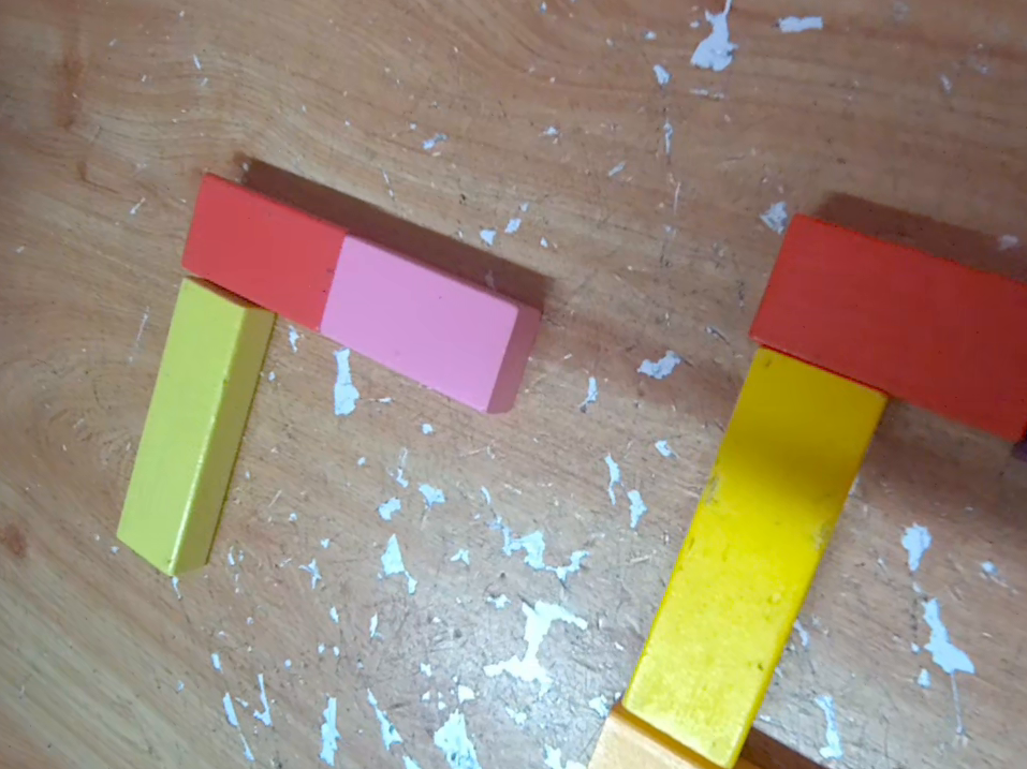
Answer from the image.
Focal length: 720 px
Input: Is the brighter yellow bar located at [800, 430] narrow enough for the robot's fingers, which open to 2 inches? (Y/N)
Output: Y
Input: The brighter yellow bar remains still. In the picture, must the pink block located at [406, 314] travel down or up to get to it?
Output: down
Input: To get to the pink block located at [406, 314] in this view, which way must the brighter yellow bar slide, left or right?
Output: left
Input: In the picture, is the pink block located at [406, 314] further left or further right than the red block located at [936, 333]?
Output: left
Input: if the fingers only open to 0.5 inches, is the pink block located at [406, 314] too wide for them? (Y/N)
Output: Y
